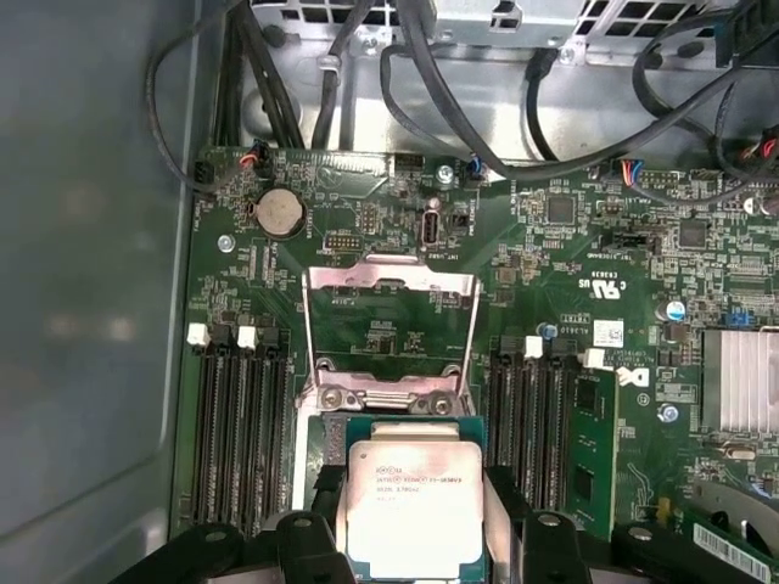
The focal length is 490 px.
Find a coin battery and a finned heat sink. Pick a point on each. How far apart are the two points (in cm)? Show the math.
Coin battery: at (278, 213), depth ~ 20.7 cm
Finned heat sink: at (737, 377), depth ~ 19.3 cm
Gap across the image ~ 20.0 cm
Depth gap = 20.7 - 19.3 = 1.4 cm
Distance = sqrt(gap across the image**2 + depth gap**2) = sqrt(20.0**2 + 1.4**2) = 20.0 cm
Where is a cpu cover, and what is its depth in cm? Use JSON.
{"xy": [391, 280], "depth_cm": 21.0}
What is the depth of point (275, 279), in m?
0.211
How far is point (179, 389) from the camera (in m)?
0.208
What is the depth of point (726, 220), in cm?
21.0
